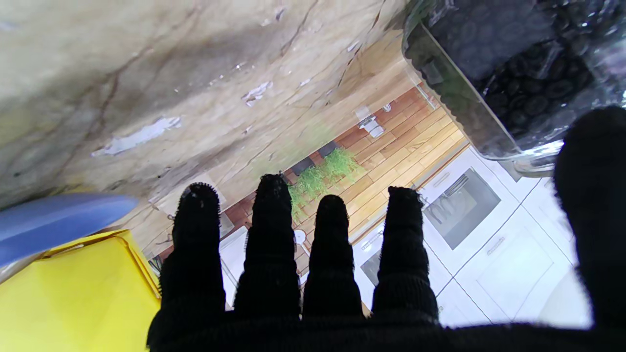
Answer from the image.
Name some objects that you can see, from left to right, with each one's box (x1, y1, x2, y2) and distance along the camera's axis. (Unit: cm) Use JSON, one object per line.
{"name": "blue plastic object", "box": [0, 193, 137, 267], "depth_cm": 8.8}
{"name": "yellow plastic box", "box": [0, 230, 160, 352], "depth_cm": 14.6}
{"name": "white cabinet", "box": [353, 223, 451, 310], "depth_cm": 61.7}
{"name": "clear plastic container", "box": [403, 0, 626, 160], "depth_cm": 14.8}
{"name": "white cabinet", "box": [420, 150, 519, 275], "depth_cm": 69.8}
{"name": "white cabinet", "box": [437, 279, 491, 328], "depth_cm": 61.9}
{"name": "white cabinet", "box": [455, 207, 571, 322], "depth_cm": 66.6}
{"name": "white cabinet", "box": [470, 147, 539, 202], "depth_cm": 74.7}
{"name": "white cabinet", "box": [522, 178, 578, 264], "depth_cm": 74.4}

